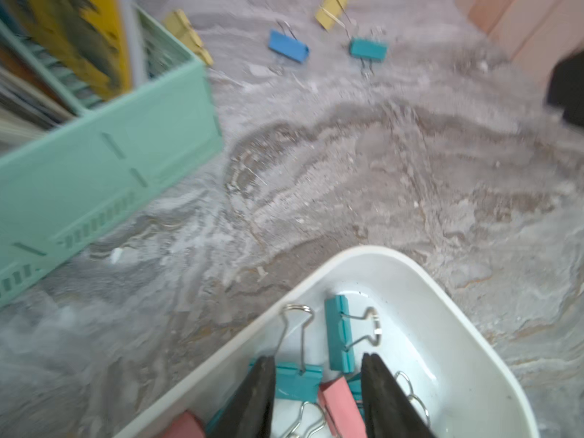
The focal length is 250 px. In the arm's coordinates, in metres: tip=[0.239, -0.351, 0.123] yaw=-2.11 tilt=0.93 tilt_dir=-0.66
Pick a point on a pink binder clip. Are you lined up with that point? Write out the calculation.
Pink binder clip: pixel (344, 418)
Going straight down, the gripper lands at: (296, 357)
Gap right in the picture: about 0.030 m
Gap up in the picture: about -0.033 m
Picture right, in the arm's axes = (cos(yaw), sin(yaw)) = (cos(-2.11), sin(-2.11)) = (-0.513, -0.858)
Picture up, in the arm's axes = (-sin(yaw), cos(yaw)) = (0.858, -0.513)
Move = gap right * picture right + gap up * picture up = 0.030 * (-0.513, -0.858) + (-0.033) * (0.858, -0.513) = (-0.044, -0.009) m
New position = tip + move = (0.239, -0.351) + (-0.044, -0.009) = (0.195, -0.360) m
Distance to move = sqrt((-0.044)^2 + (-0.009)^2) = 0.045 m
Lined up (within 0.02 m)? 0.045 >= 0.02, so no
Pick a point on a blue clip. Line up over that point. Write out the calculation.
Blue clip: pixel (341, 358)
Going straight down, the gripper lands at: (296, 357)
Gap right in the picture: about 0.030 m
Gap up in the picture: about -0.001 m
Picture right, in the arm's axes = (cos(yaw), sin(yaw)) = (cos(-2.11), sin(-2.11)) = (-0.513, -0.858)
Picture up, in the arm's axes = (-sin(yaw), cos(yaw)) = (0.858, -0.513)
Move = gap right * picture right + gap up * picture up = 0.030 * (-0.513, -0.858) + (-0.001) * (0.858, -0.513) = (-0.016, -0.025) m
New position = tip + move = (0.239, -0.351) + (-0.016, -0.025) = (0.223, -0.376) m
Distance to move = sqrt((-0.016)^2 + (-0.025)^2) = 0.030 m
Lined up already (within 0.02 m)? 0.030 >= 0.02, so no
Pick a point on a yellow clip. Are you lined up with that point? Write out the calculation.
Yellow clip: pixel (176, 23)
Going straight down, the gripper lands at: (296, 357)
Gap right in the picture: about -0.139 m
Gap up in the picture: about 0.289 m
Picture right, in the arm's axes = (cos(yaw), sin(yaw)) = (cos(-2.11), sin(-2.11)) = (-0.513, -0.858)
Picture up, in the arm's axes = (-sin(yaw), cos(yaw)) = (0.858, -0.513)
Move = gap right * picture right + gap up * picture up = -0.139 * (-0.513, -0.858) + 0.289 * (0.858, -0.513) = (0.319, -0.029) m
New position = tip + move = (0.239, -0.351) + (0.319, -0.029) = (0.558, -0.380) m
Distance to move = sqrt(0.319^2 + (-0.029)^2) = 0.320 m
Lined up (within 0.02 m)? 0.320 >= 0.02, so no
